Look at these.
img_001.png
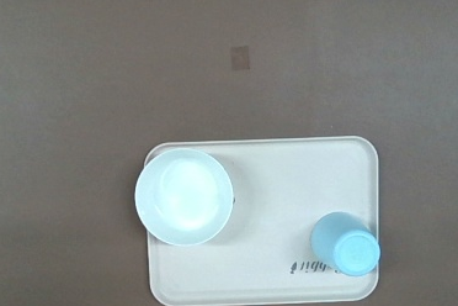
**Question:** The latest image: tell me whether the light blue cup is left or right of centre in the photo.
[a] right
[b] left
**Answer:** [a] right

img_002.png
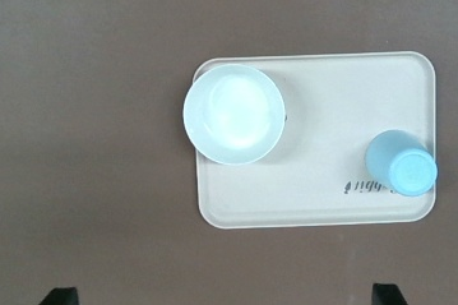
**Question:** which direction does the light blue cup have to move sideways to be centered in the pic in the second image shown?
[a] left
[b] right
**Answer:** [a] left

